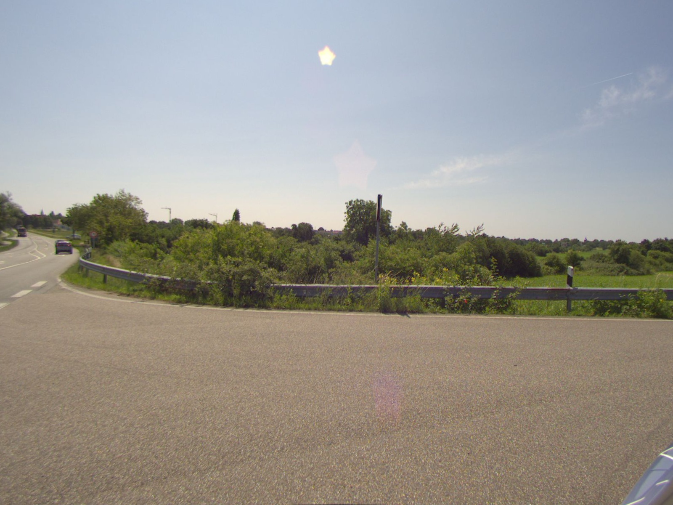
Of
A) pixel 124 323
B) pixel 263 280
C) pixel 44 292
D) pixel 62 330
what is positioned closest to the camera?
pixel 62 330

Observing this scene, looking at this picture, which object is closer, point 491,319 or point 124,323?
point 124,323

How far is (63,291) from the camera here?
12.8m

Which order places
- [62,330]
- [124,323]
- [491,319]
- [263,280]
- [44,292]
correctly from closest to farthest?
1. [62,330]
2. [124,323]
3. [491,319]
4. [263,280]
5. [44,292]

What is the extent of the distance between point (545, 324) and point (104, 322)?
8.47m

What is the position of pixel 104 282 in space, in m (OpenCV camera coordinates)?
(-8.41, 1.03, 15.23)

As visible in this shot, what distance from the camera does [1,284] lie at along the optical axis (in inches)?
587

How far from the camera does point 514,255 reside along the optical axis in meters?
76.5

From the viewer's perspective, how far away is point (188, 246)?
1643 centimetres

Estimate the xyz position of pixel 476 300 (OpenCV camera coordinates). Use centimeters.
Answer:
(336, 110, 997)

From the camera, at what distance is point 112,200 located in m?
55.4

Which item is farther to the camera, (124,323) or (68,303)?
(68,303)

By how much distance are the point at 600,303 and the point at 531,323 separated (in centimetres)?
344

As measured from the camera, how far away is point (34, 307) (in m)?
9.77

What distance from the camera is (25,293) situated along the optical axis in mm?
12303

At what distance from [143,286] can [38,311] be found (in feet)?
12.8

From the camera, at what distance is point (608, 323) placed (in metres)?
8.44

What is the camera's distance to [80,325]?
24.9 feet

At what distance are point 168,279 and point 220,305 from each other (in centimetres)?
189

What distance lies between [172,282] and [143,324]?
3.02m

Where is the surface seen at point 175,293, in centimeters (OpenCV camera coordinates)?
(-438, 109, 1141)

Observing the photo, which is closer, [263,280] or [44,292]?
[263,280]

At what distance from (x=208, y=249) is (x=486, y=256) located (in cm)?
6056
